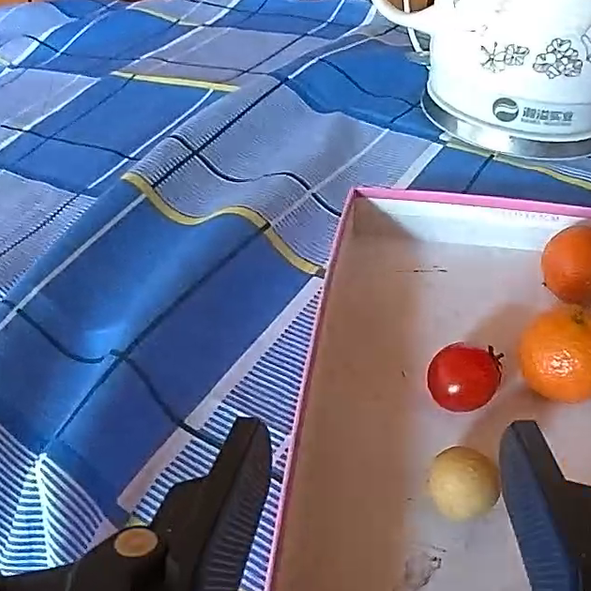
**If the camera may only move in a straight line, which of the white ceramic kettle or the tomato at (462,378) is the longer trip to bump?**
the white ceramic kettle

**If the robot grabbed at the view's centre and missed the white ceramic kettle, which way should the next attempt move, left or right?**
right

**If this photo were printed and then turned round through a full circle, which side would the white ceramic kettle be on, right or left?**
right

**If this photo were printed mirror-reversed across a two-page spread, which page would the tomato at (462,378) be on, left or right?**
left

